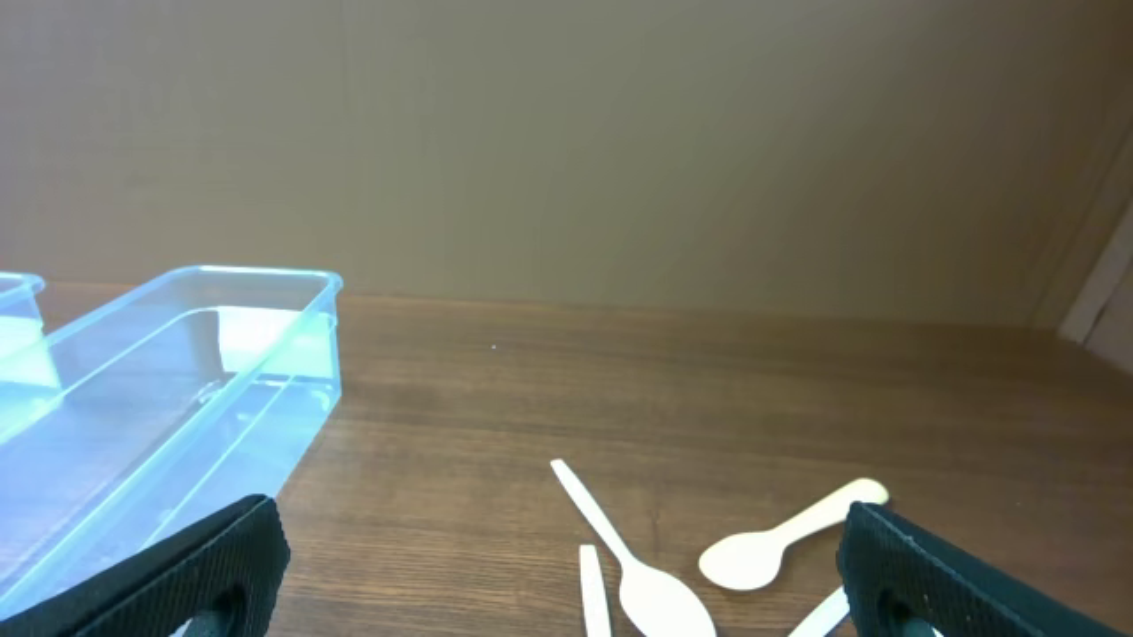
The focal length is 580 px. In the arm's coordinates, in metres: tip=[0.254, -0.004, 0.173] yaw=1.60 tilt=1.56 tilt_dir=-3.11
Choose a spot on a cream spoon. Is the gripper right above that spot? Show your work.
Cream spoon: pixel (790, 535)
Where the gripper would land: below the picture
Error right in the picture ≈ 0.145 m
Error up in the picture ≈ 0.185 m
Picture right, in the arm's axes = (cos(yaw), sin(yaw)) = (cos(1.60), sin(1.60)) = (-0.029, 1.000)
Picture up, in the arm's axes = (-sin(yaw), cos(yaw)) = (-1.000, -0.029)
Move = error right × picture right + error up × picture up = 0.145 × (-0.029, 1.000) + 0.185 × (-1.000, -0.029) = (-0.189, 0.140) m
New position = tip + move = (0.254, -0.004) + (-0.189, 0.140) = (0.065, 0.136) m
Length of the move = √((-0.189)² + 0.140²) = 0.235 m
Lined up (within 0.02 m)? 0.235 ≥ 0.02, so no
